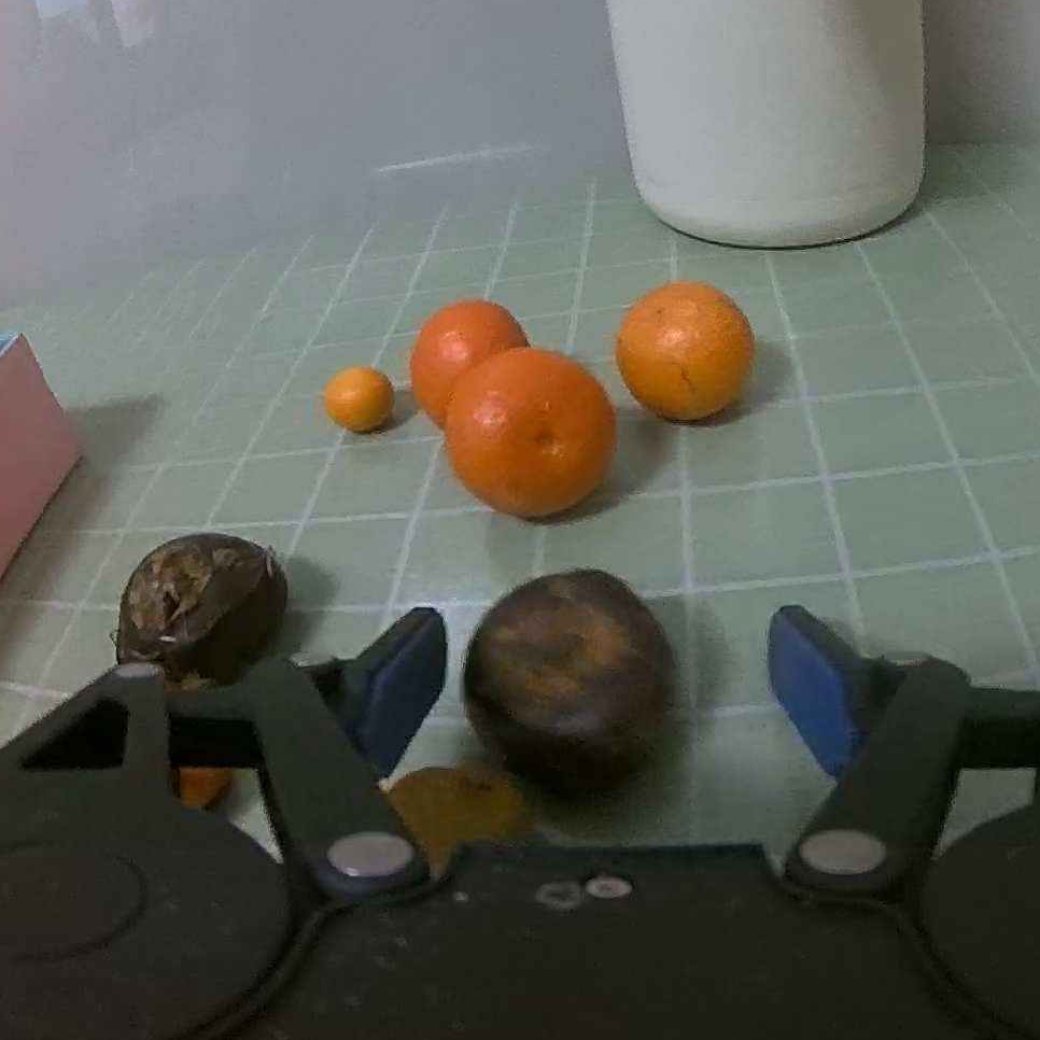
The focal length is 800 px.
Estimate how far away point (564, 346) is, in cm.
27.2
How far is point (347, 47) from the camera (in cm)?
37.6
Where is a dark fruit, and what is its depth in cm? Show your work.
Location: (567, 697)
Opposite edges: (475, 733), (668, 637)
Span in the image = sqrt((668 - 475)^2 + (733 - 637)^2) = 216 px
Physical span ≈ 4.0 cm
Distance from the camera = focal length * physical span / span in the image = 800 * 4.0 / 216 = 14.8 cm
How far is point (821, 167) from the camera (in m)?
0.278
